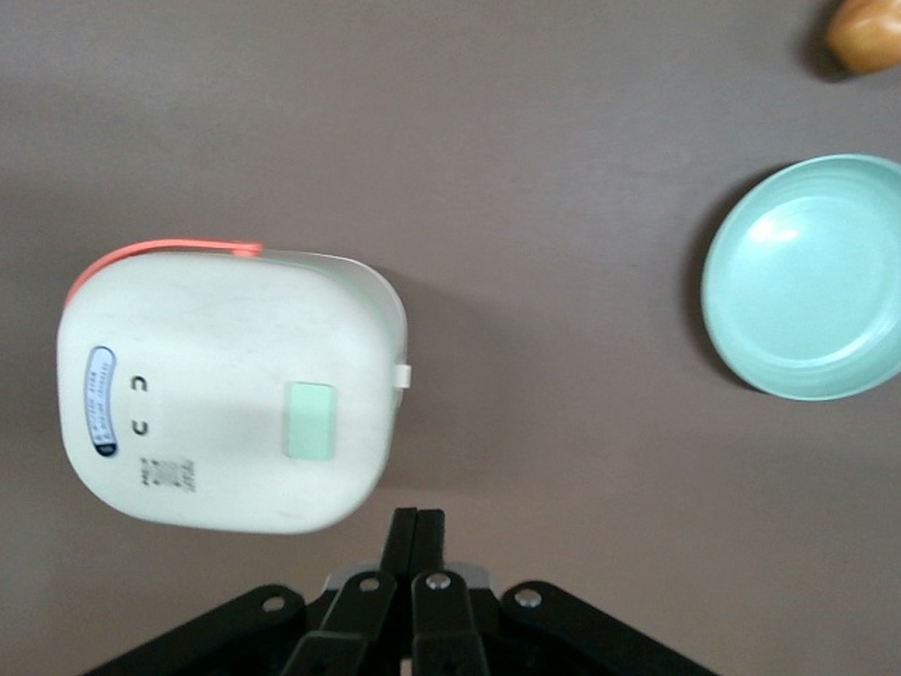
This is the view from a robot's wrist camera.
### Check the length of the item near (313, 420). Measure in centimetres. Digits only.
4.3

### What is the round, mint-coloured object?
It is a shallow dish, like a plate or bowl.

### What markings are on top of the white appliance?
It has a curved blue label, a small patch of dark code-like print, two small dark curved symbols and a pale green rectangle.

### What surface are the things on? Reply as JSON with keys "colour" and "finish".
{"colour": "greyish brown", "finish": "plain and smooth"}

